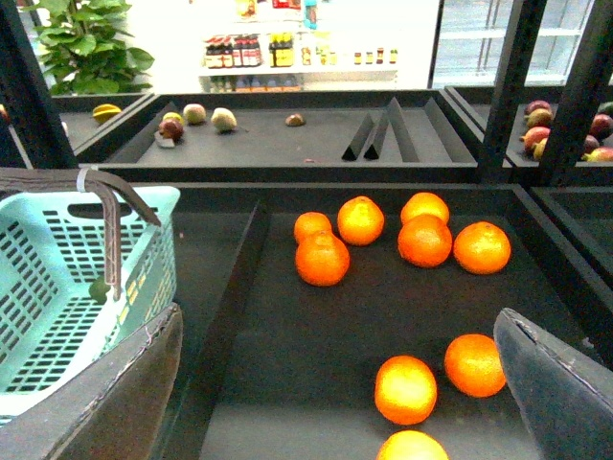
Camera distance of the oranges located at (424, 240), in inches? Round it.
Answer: 27 inches
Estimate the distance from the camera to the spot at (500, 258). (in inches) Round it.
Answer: 27 inches
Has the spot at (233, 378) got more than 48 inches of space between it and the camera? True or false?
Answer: false
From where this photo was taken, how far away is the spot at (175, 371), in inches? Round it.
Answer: 4 inches
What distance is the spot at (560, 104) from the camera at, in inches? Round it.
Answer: 31 inches
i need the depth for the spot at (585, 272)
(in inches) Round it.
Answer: 24 inches
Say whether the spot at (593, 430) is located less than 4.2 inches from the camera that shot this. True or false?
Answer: true
